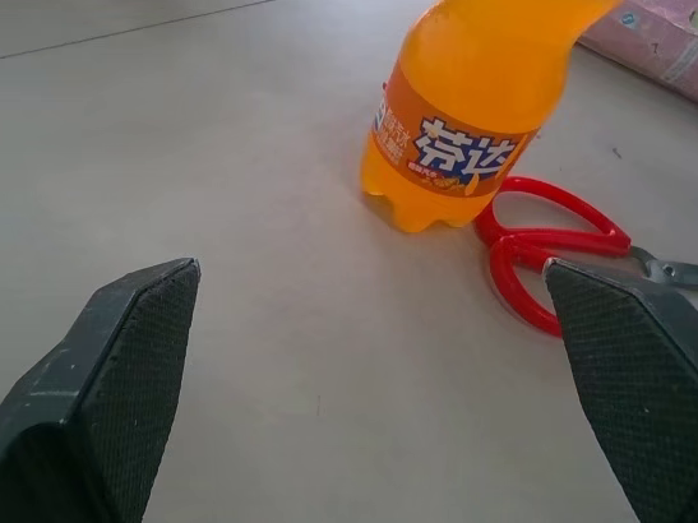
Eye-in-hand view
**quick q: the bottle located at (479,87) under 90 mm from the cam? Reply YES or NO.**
NO.

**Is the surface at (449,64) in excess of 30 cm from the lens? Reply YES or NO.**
NO.

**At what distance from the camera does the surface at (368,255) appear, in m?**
Its depth is about 0.196 m.

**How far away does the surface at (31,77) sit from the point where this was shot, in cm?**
The depth is 20.4 cm.

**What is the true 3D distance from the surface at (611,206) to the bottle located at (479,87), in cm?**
It comes to 13.4 cm.

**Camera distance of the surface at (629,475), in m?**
Its depth is about 0.076 m.

